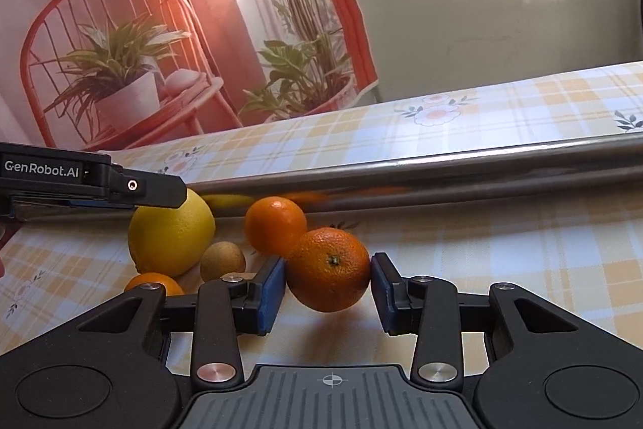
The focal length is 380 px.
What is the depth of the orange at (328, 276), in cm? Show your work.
Real size ≈ 3.2 cm
Edges: (328, 227), (328, 311)
Size in the image = 311 - 227 = 84 px
Distance = focal length × real size / size in the image = 380 × 3.2 / 84 = 14.5 cm
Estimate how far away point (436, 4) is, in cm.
111.0
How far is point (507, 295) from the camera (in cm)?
8.1
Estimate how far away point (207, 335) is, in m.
0.07
